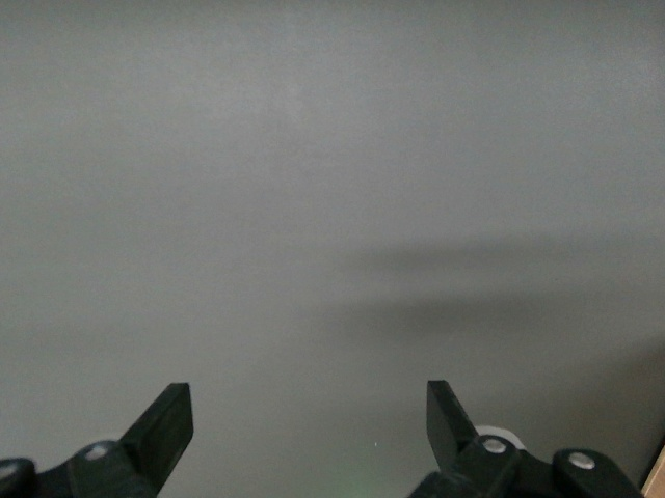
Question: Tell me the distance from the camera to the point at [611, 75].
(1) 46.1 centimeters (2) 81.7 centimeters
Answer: 1

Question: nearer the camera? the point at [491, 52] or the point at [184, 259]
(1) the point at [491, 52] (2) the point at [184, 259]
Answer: 1

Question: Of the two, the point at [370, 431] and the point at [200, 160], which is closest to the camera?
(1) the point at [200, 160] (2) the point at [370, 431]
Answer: 1

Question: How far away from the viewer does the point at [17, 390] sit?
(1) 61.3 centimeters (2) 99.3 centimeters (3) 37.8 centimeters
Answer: 1

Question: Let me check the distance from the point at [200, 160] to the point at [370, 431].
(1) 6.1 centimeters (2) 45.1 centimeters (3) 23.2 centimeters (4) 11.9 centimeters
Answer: 2

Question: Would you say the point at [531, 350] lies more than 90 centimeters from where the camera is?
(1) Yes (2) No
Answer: 2

